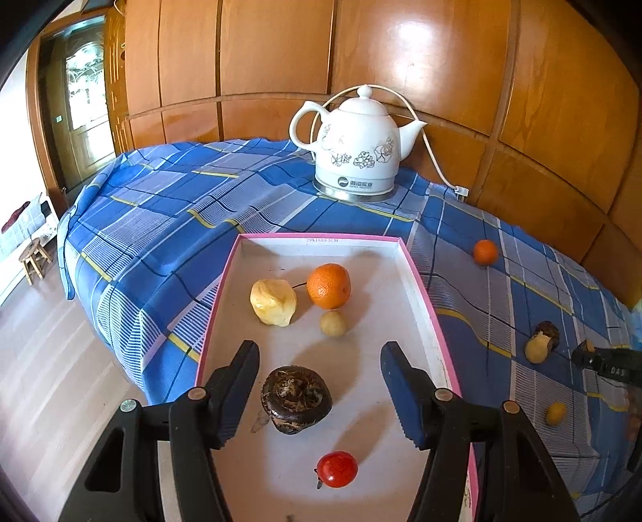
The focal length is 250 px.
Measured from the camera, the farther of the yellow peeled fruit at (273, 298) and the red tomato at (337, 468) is the yellow peeled fruit.
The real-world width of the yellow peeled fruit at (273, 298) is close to 4 cm.
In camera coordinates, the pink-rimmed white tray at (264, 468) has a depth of 13 cm.
